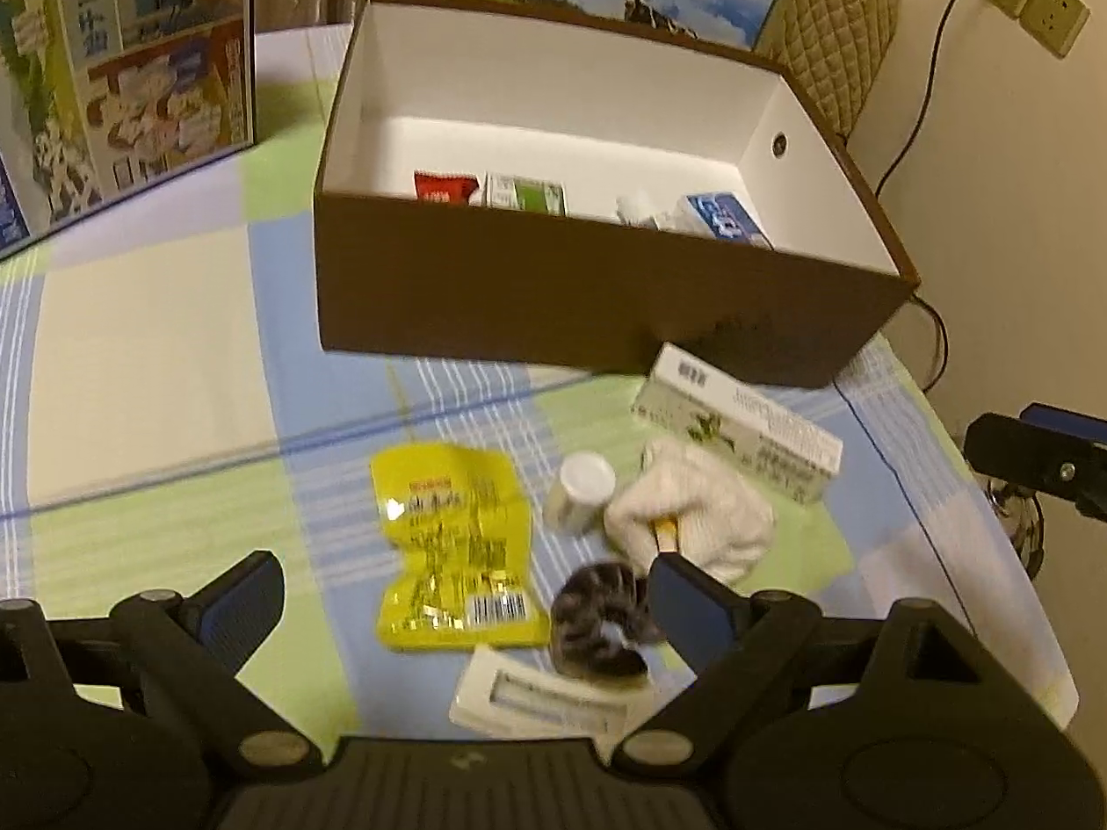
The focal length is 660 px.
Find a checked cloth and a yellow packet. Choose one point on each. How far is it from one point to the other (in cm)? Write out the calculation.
Checked cloth: pixel (133, 372), depth ~ 34.2 cm
Yellow packet: pixel (453, 548), depth ~ 30.3 cm
Offset across the image ~ 20.4 cm
Depth offset = 34.2 - 30.3 = 3.9 cm
Total distance = sqrt(offset across the image**2 + depth offset**2) = sqrt(20.4**2 + 3.9**2) = 20.8 cm
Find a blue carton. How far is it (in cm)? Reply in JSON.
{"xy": [726, 219], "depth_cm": 44.3}
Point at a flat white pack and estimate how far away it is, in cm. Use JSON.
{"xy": [537, 697], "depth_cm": 25.7}
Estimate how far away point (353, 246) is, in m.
0.30
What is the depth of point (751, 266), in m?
0.31
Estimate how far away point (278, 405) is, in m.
0.35
